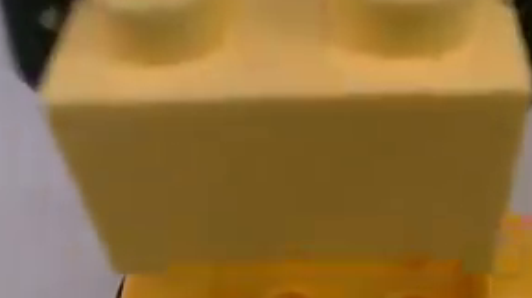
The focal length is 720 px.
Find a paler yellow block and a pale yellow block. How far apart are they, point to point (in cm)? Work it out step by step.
Paler yellow block: pixel (284, 80), depth ≈ 4.7 cm
Pale yellow block: pixel (280, 144), depth ≈ 4.9 cm
Gap in the image plane ≈ 0.4 cm
Depth gap = 4.9 - 4.7 = 0.2 cm
Distance = sqrt(gap in the image plane^2 + depth gap^2) = sqrt(0.4^2 + 0.2^2) = 0.4 cm
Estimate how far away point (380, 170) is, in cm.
5.1
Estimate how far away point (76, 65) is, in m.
0.048
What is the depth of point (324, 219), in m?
0.055
